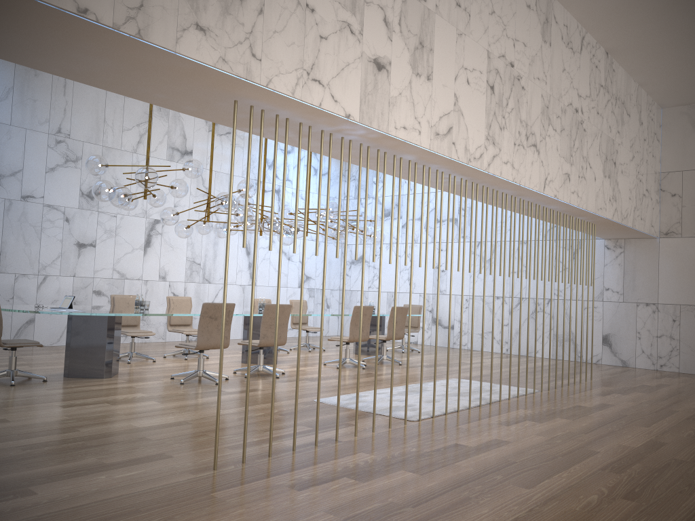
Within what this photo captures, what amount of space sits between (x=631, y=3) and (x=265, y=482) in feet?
23.9

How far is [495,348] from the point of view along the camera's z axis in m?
13.5

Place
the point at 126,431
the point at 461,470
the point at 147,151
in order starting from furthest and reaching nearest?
the point at 147,151 > the point at 126,431 > the point at 461,470

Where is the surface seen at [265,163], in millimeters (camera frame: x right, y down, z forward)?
(-1347, -1590, 9829)

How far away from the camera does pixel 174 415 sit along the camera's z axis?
5499 mm

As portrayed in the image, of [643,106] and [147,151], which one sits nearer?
[147,151]

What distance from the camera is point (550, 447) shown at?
495cm

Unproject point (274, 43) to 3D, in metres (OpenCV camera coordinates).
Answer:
(-0.48, -1.43, 3.95)

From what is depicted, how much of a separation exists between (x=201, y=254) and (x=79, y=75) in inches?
371

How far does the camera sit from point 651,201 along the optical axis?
11.0m

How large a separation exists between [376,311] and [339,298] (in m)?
4.56

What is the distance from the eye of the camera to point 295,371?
8.85m

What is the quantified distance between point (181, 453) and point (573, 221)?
7512mm

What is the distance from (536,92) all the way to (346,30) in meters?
3.46

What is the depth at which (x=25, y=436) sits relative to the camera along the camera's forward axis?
453 centimetres

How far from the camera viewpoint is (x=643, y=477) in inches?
166

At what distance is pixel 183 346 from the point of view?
7.45 m

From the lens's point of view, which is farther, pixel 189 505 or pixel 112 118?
pixel 112 118

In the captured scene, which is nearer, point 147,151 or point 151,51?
point 151,51

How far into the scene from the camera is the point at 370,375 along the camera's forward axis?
28.8 ft

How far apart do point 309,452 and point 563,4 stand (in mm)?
6475

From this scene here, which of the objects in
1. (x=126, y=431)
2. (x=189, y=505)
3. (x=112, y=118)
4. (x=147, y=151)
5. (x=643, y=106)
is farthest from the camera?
(x=112, y=118)

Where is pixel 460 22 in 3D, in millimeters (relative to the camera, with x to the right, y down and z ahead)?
(1085, -2290, 5778)
